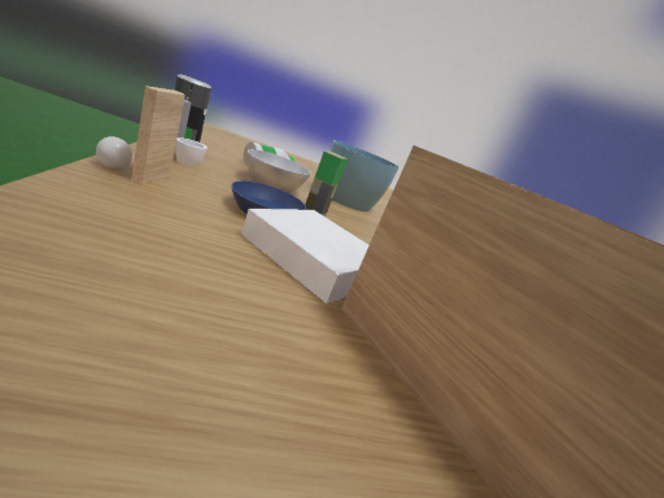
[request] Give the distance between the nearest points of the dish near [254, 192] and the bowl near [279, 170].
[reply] 2.1in
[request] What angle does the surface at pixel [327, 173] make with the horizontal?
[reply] 89°
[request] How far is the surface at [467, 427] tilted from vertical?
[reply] 0°
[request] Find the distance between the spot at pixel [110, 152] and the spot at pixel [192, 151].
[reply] 6.0in
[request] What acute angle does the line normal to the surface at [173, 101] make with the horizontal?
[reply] 0°
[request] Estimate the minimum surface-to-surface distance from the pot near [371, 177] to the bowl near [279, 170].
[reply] 2.2in
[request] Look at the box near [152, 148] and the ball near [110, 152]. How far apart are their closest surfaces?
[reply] 0.7in
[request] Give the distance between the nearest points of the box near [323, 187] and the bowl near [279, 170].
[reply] 3.0in
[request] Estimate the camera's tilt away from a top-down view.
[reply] 69°
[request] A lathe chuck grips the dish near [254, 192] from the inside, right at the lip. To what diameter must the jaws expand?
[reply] 4.2in
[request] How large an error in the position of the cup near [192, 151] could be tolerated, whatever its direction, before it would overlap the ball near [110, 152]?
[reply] 4.3in
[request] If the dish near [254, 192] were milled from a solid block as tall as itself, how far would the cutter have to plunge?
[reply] 0.8in
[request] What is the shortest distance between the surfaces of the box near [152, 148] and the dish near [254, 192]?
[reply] 3.6in
